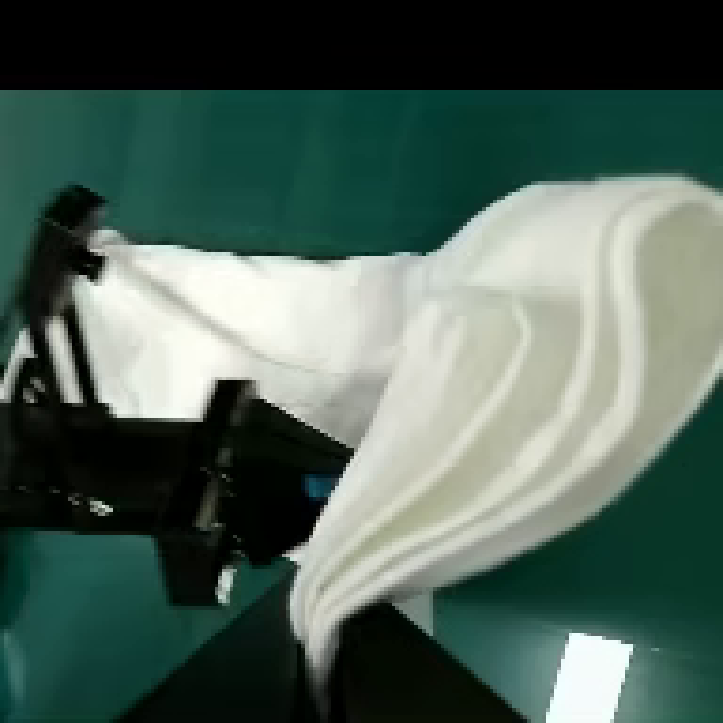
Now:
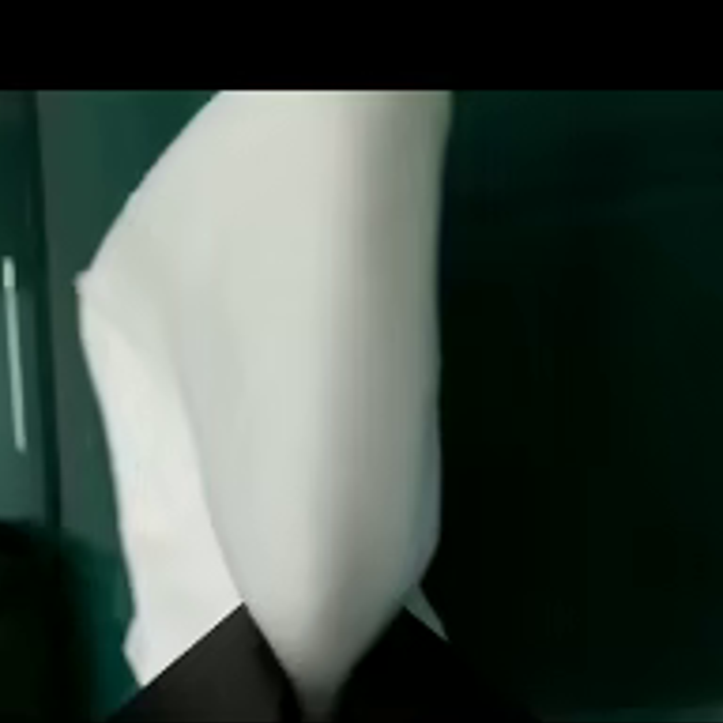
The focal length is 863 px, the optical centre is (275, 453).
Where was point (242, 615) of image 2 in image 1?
on the gripper
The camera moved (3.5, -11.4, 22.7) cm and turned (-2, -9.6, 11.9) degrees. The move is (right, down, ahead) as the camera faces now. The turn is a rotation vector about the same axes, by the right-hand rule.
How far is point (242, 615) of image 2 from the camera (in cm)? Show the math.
Match in image 1: it moves with the camera, so can't triangulate
Estimated depth ≈ 14.0 cm
